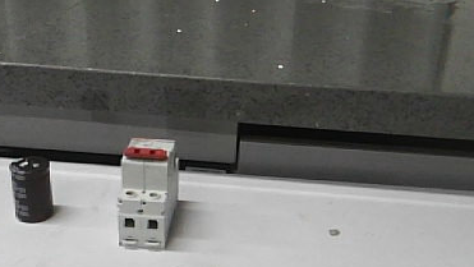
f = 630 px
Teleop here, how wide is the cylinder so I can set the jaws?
About 1 in.
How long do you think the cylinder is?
About 2 in.
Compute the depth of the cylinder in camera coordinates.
About 20 in.
